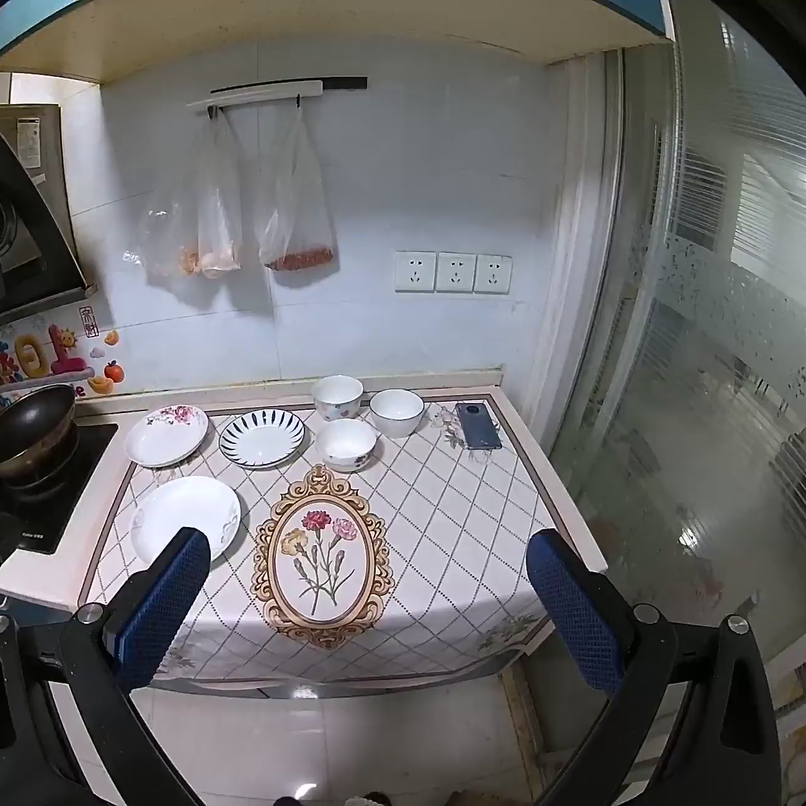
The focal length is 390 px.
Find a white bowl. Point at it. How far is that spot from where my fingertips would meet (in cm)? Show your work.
Where the fingertips would meet: at (369, 527), depth ≈ 12.9 cm
White bowl: at (337, 395), depth ≈ 85.4 cm
Forward = object depth - fingertip depth = 85.4 - 12.9 = 72.5 cm
Right of the fingertips ≈ -6.6 cm
Down from the fingertips ≈ -9.4 cm
Straight-line distance = √(forward² + right² + down²) = √(72.5² + (-6.6)² + (-9.4)²) = 73.4 cm
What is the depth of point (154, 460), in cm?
73.0
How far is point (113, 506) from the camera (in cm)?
62.4
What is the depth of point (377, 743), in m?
0.851
